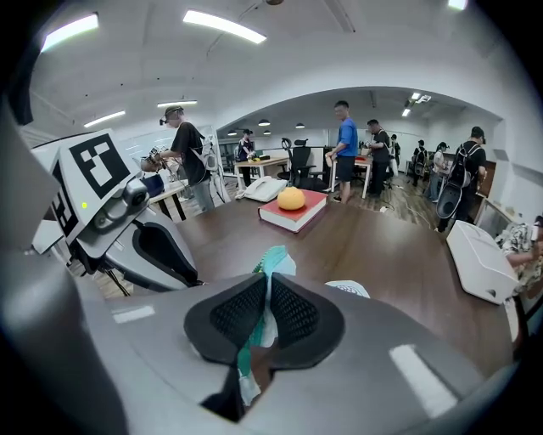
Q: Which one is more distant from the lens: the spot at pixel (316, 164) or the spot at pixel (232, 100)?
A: the spot at pixel (232, 100)
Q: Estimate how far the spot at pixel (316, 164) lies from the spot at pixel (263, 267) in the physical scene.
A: 9.3 feet
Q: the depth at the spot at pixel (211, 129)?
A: 14.4 feet
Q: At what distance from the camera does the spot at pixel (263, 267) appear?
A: 0.4 feet
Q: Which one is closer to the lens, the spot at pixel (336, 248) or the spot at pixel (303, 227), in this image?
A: the spot at pixel (336, 248)
